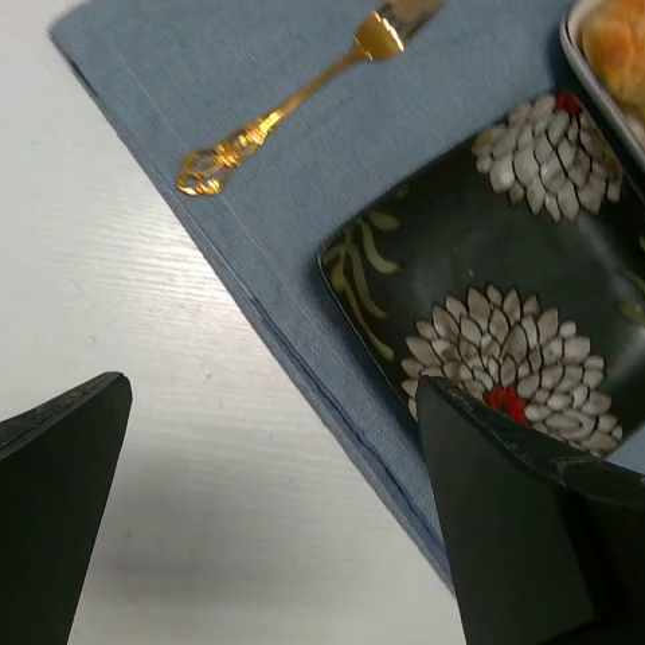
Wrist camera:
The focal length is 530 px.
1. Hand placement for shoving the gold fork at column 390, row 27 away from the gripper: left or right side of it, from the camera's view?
Left
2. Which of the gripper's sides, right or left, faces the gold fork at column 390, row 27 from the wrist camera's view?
Right
